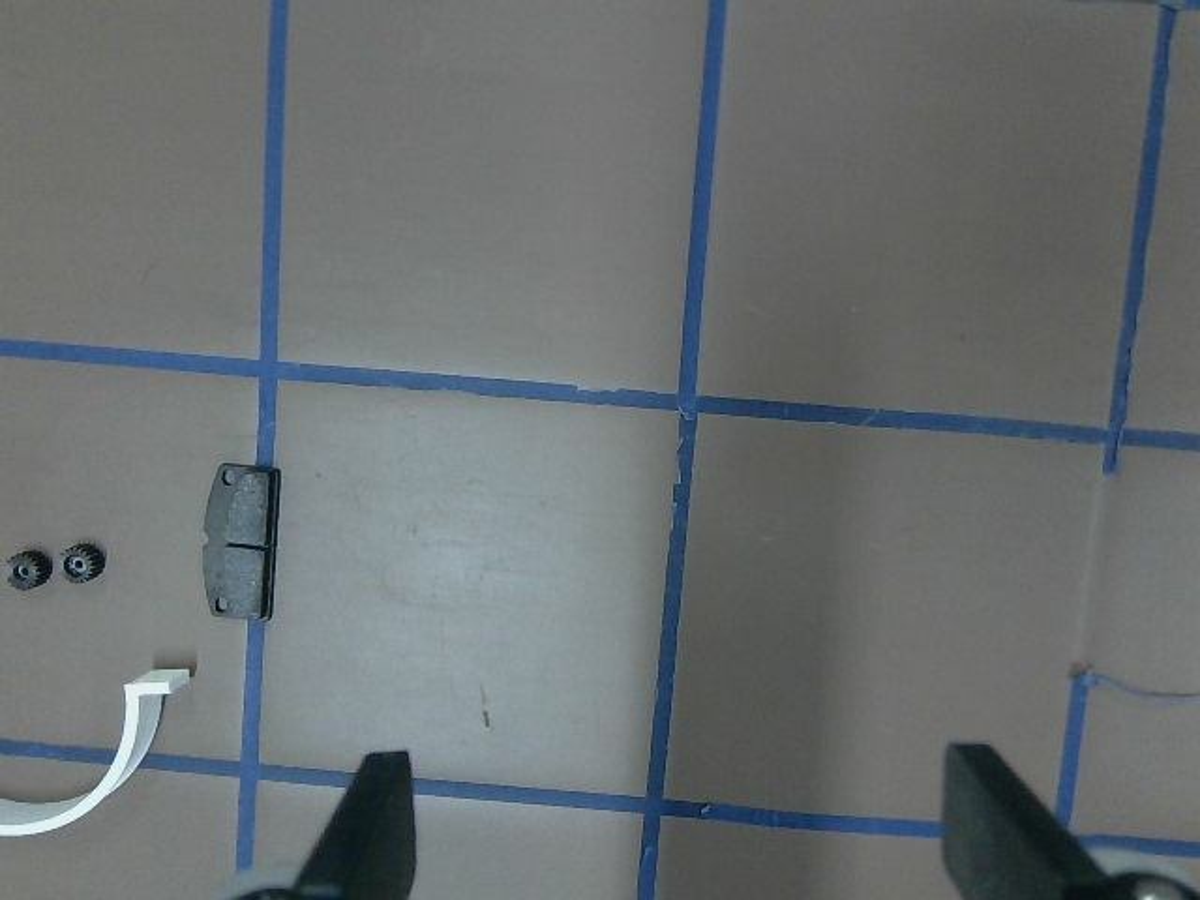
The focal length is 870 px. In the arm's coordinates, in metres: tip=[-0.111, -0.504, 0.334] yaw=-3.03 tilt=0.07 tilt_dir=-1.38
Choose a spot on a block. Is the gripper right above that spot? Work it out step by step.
Block: pixel (244, 542)
Going straight down, the gripper lands at: (635, 527)
Error right in the picture ≈ -0.223 m
Error up in the picture ≈ -0.004 m
Picture right, in the arm's axes = (cos(yaw), sin(yaw)) = (cos(-3.03), sin(-3.03)) = (-0.994, -0.111)
Picture up, in the arm's axes = (-sin(yaw), cos(yaw)) = (0.111, -0.994)
Move = error right · picture right + error up · picture up = -0.223 · (-0.994, -0.111) + (-0.004) · (0.111, -0.994) = (0.221, 0.029) m
Target = tip + move = (-0.111, -0.504) + (0.221, 0.029) = (0.110, -0.475) m
Length of the move = √(0.221² + 0.029²) = 0.223 m
Lined up (within 0.02 m)? 0.223 ≥ 0.02, so no
